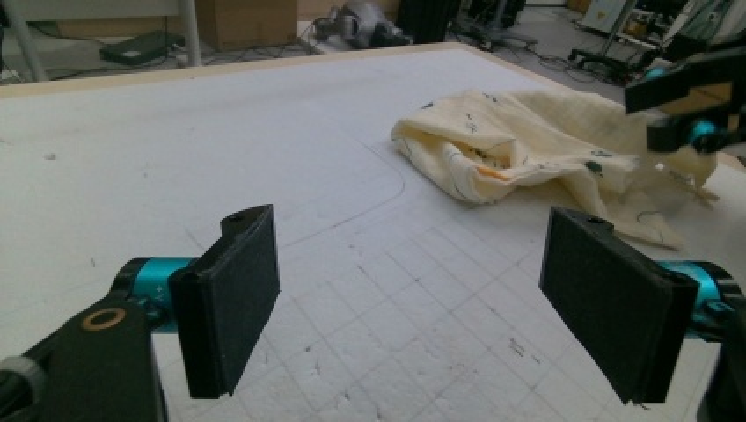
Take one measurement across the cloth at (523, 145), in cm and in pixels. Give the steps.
True size ≈ 25.1 cm
Opposite edges: (401, 118), (700, 186)
Size in the image = √((700 − 401)² + (186 − 118)²) = 307 px
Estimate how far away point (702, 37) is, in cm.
293.4
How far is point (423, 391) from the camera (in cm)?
15.2
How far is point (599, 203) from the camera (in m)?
0.267
